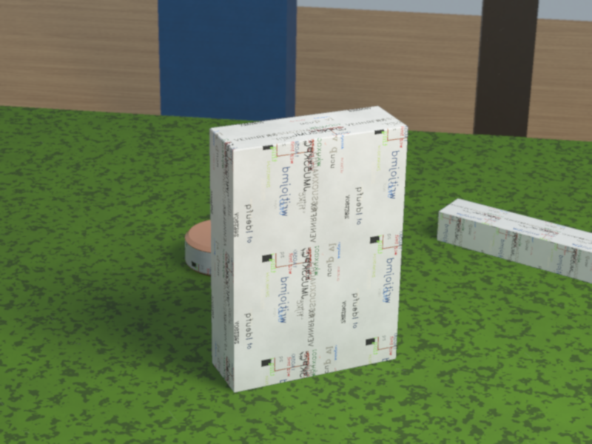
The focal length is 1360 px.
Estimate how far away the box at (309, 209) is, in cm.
127.1
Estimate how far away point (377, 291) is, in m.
1.259
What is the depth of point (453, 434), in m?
1.181
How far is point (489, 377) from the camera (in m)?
1.271
